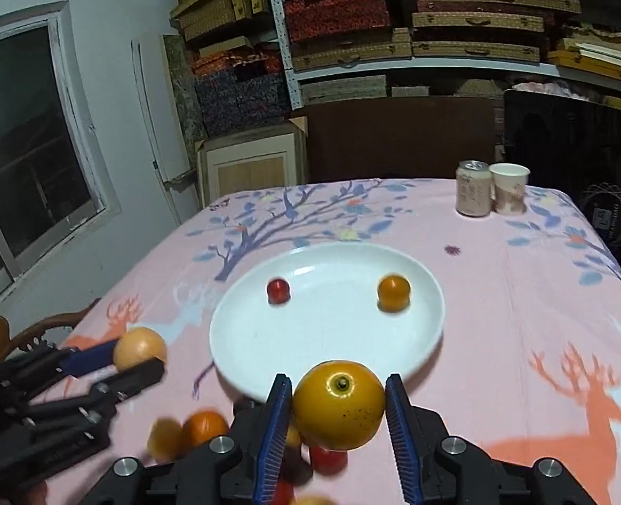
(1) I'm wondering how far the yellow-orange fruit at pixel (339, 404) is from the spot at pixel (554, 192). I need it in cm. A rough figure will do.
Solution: 70 centimeters or so.
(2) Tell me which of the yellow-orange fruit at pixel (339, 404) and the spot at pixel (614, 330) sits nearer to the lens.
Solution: The yellow-orange fruit at pixel (339, 404) sits closer.
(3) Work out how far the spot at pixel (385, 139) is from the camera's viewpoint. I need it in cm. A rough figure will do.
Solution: It's roughly 134 centimeters from the lens.
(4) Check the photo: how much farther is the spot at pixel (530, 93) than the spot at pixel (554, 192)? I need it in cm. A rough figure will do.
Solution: Approximately 38 centimeters.
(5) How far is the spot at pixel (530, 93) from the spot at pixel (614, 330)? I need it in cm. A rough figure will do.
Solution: Around 110 centimeters, point to point.
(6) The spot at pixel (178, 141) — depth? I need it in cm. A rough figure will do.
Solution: It's roughly 164 centimeters from the lens.
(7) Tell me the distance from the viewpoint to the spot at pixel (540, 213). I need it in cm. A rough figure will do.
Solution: It's roughly 50 centimeters from the lens.
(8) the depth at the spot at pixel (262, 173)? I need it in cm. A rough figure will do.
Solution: Looks like 156 centimeters.
